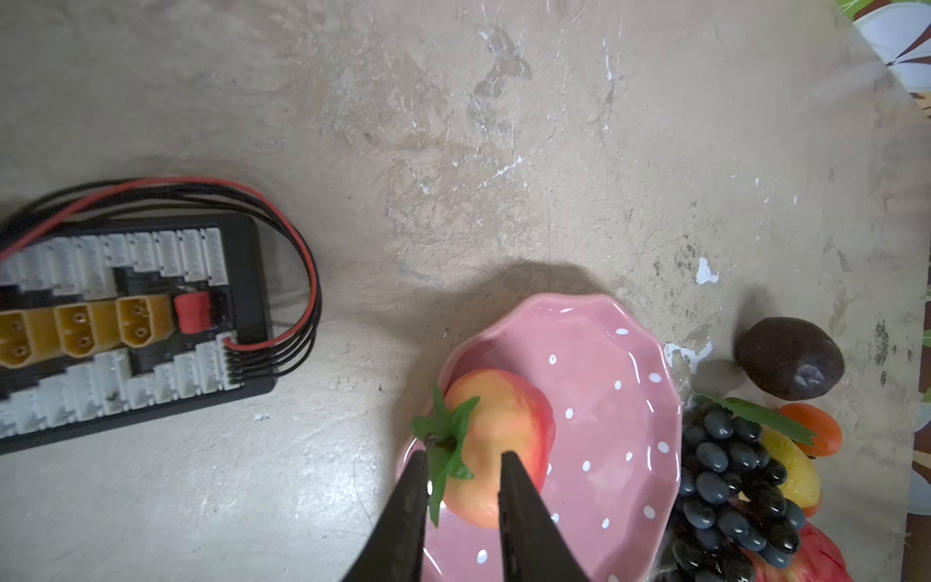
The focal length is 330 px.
If the image gets a direction arrow showing which way the lemon must move to reach the gripper, does it point left or right?
Left.

If I tell someone to run a cable straight from the camera to one object, which needs more cable, the lemon or the red apple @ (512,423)?
The lemon.

If a reach ended at the lemon instead of the red apple, which way must the arm go to fix it, left or right?
Left.

In the OpenGL convention, where the camera looks down the negative z axis, which object has a z value nearer to zero, the red apple or the lemon?
The red apple.

